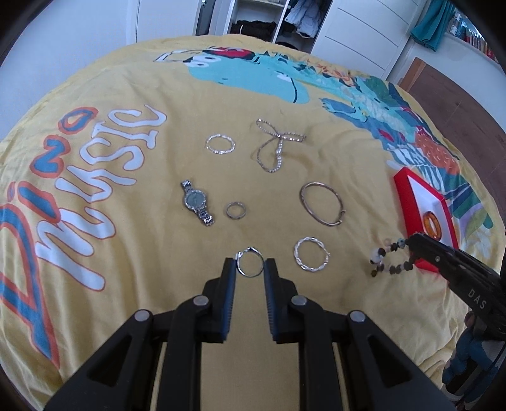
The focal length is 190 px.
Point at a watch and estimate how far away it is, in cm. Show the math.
Pixel: (195, 199)
Endpoints: (190, 210), (205, 194)
Size in the image = √((205 − 190)² + (210 − 194)²) = 22 px
Physical size ≈ 2.3 cm
Distance from the camera = focal length × physical size ÷ size in the image = 190 × 2.3 ÷ 22 = 19.9 cm
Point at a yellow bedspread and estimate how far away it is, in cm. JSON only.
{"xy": [101, 239], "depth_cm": 14.1}
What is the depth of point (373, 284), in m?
0.19
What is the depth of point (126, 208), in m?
0.17
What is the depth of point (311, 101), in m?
0.41
